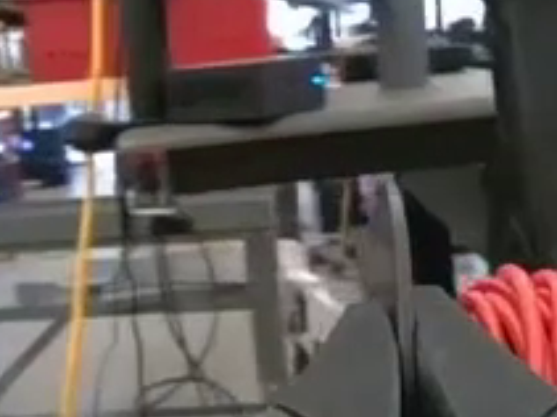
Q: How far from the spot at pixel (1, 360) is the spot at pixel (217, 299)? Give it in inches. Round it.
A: Approximately 45 inches
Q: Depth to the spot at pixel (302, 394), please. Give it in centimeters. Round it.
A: Approximately 8 centimeters
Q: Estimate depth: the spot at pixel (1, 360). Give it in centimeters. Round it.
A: Approximately 284 centimeters
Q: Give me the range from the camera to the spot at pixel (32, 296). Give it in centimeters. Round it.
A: Approximately 233 centimeters
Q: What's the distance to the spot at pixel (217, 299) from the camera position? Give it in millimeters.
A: Approximately 2053 millimeters
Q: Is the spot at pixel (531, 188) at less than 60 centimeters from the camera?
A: Yes
